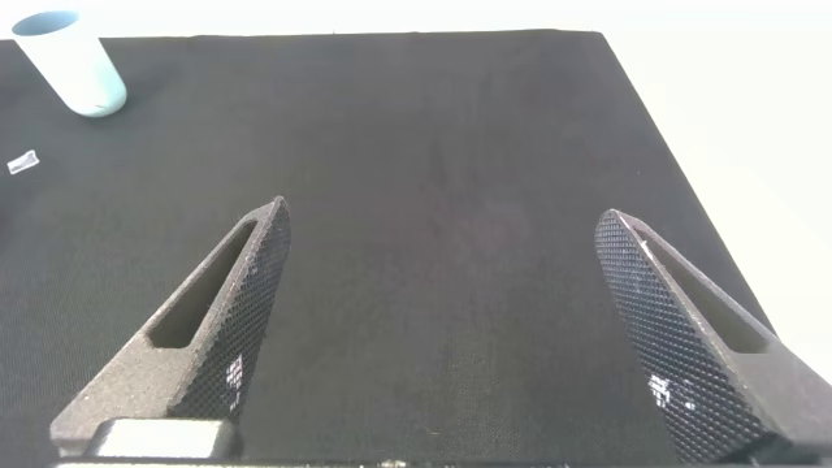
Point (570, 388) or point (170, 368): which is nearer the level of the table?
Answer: Point (570, 388).
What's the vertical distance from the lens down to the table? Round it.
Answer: About 28 centimeters.
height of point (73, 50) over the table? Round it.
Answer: About 8 centimeters.
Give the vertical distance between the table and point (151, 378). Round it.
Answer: About 21 centimeters.
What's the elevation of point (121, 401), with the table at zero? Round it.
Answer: About 21 centimeters.
